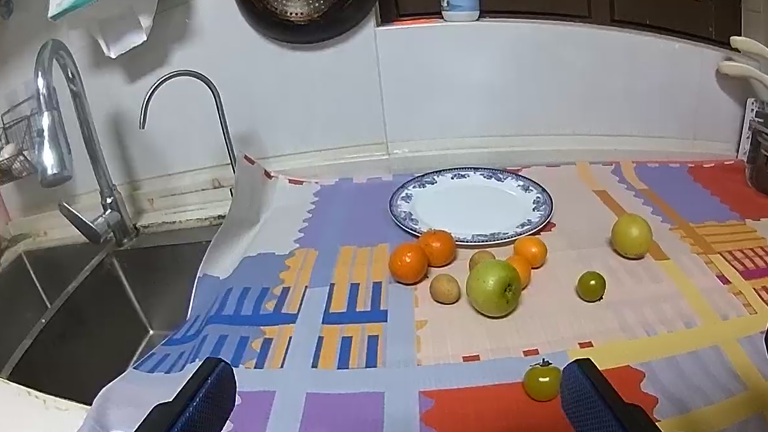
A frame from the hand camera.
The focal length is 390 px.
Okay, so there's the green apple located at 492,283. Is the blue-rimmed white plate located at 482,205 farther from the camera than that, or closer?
farther

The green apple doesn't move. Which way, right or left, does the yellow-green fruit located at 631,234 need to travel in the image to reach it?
left

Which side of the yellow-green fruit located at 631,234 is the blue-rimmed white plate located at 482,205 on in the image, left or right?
left

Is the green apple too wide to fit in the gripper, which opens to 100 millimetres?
No.

